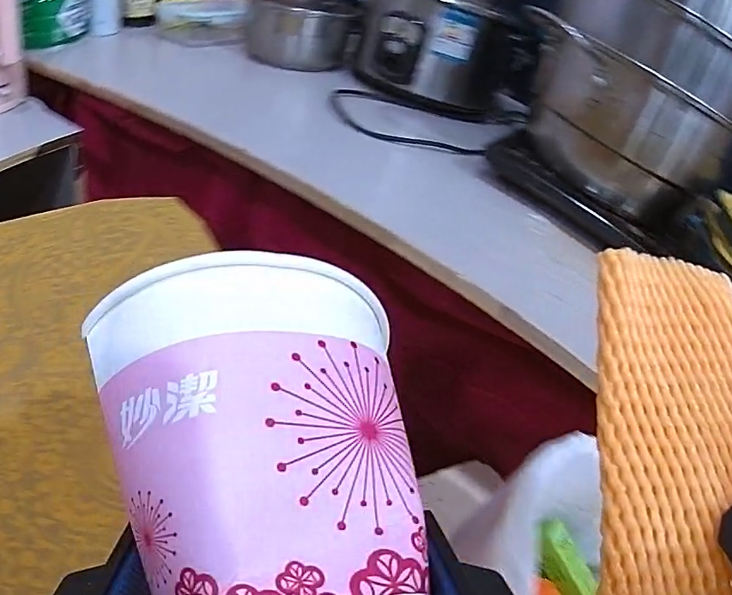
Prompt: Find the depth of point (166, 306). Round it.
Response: 4 inches

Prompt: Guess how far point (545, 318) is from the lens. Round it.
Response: 17 inches

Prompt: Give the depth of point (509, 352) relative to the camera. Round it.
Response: 21 inches

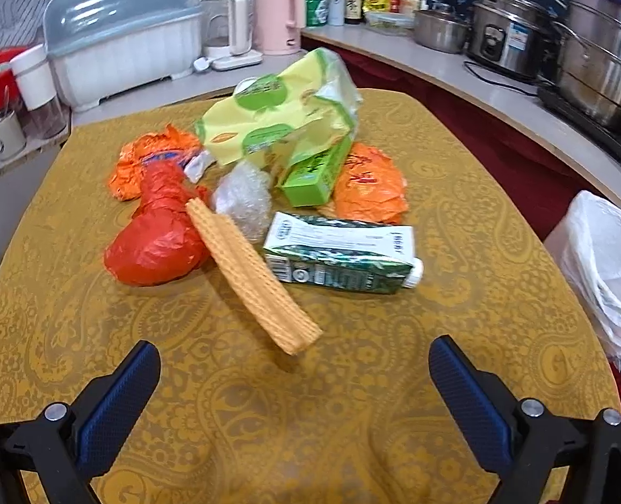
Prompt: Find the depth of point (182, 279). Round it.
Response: 11 inches

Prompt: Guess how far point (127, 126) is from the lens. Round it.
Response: 19 inches

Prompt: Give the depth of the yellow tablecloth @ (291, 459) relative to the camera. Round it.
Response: 8 inches

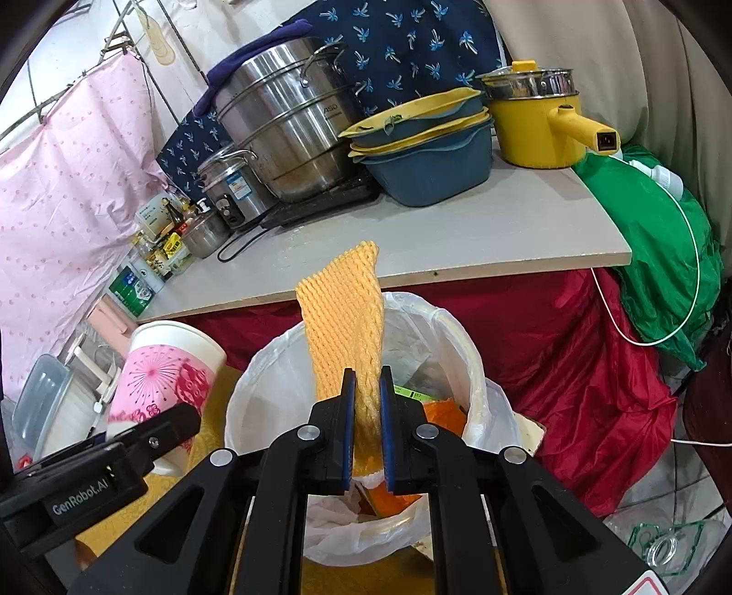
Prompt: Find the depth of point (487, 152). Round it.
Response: 14 inches

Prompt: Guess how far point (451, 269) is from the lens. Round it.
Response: 11 inches

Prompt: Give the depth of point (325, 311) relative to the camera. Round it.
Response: 7 inches

